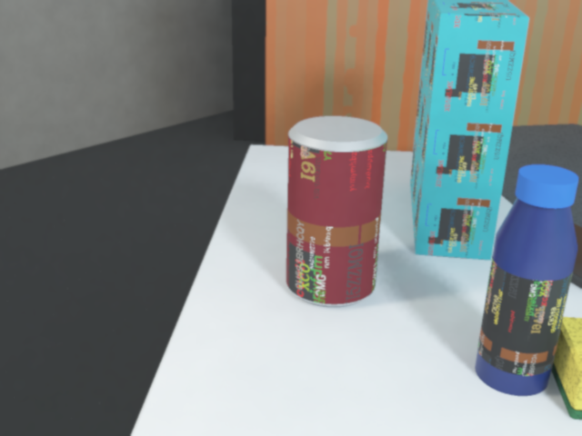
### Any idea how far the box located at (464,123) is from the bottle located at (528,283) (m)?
0.175 meters

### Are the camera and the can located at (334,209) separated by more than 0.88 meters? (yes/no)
No

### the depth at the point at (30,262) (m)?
2.037 meters

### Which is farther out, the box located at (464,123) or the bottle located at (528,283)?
The box

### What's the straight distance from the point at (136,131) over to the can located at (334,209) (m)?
2.849 meters

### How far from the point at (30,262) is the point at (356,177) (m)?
1.799 meters

